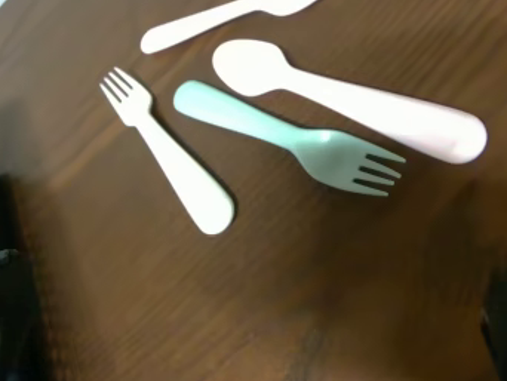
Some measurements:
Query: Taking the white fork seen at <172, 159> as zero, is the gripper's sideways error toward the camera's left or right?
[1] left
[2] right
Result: [2]
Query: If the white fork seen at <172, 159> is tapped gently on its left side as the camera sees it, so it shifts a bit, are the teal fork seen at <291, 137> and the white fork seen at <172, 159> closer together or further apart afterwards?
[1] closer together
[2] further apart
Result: [1]
